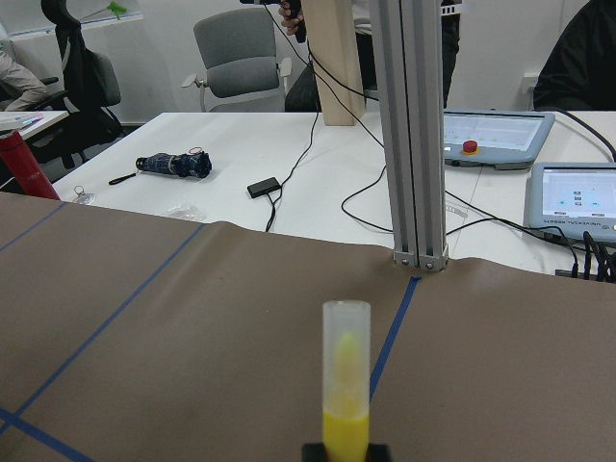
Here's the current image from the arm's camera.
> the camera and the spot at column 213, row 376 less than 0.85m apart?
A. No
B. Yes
B
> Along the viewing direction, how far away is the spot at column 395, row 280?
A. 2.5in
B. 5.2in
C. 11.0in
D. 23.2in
D
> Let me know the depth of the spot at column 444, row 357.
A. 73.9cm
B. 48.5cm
B
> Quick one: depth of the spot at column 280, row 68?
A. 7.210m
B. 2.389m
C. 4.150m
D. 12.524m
B
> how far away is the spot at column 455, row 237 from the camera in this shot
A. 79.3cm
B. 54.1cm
A
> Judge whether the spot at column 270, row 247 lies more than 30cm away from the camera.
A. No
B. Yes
B
